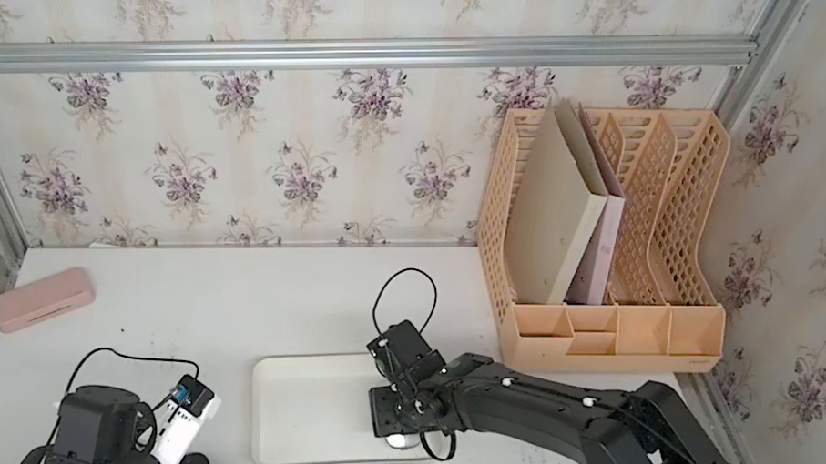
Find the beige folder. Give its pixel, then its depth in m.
(555, 198), 1.009 m
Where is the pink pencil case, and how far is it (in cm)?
(27, 303), 111.5 cm
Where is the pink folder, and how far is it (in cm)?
(592, 285), 100.6 cm
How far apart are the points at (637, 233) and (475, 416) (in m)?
0.643
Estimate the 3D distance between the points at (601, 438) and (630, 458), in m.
0.026
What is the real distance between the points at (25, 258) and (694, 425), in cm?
109.4
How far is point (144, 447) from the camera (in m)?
0.680
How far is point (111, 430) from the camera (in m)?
0.577
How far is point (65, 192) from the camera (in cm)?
118.1
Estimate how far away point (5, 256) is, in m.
1.222
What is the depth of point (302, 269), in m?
1.246
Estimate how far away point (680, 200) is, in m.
1.139
